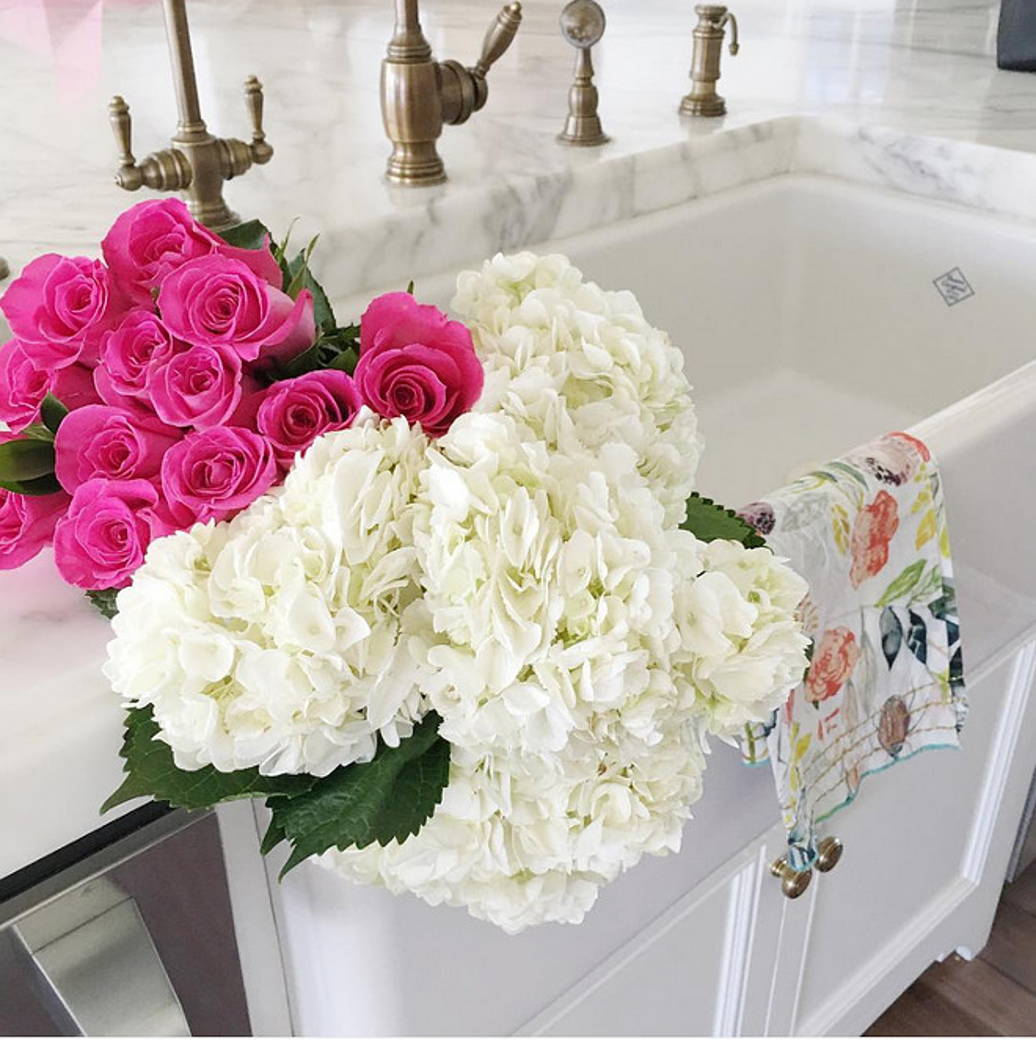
<question>What would you say the width of the pink rose bloom at pixel column 168, row 248 is? Measure in cm. Tell me briefly.</question>
<answer>Approximately 6.0 centimeters.</answer>
<question>length the faucet cross handle at pixel column 256, row 123 please
Measure in cm. Tell me briefly.</question>
<answer>It's 7.6 centimeters long.</answer>
<question>what length is the pink rose bloom at pixel column 168, row 248
Measure in cm. Tell me briefly.</question>
<answer>I make the pink rose bloom at pixel column 168, row 248 about 9.5 centimeters.</answer>
<question>Report the depth value at the pink rose bloom at pixel column 168, row 248. Measure in cm. Tell me briefly.</question>
<answer>Roughly 95.6 centimeters.</answer>
<question>The pink rose bloom at pixel column 168, row 248 is how far from the floral kitchen towel at pixel column 864, row 628? Measure in cm. Tell me briefly.</question>
<answer>I get 60.2 centimeters.</answer>
<question>Give the 3D distance separating the faucet cross handle at pixel column 256, row 123 and the green hydrangea leaf at pixel column 186, row 781. Measure in cm. Tell me briefly.</question>
<answer>Straight line: 72.1 centimeters.</answer>
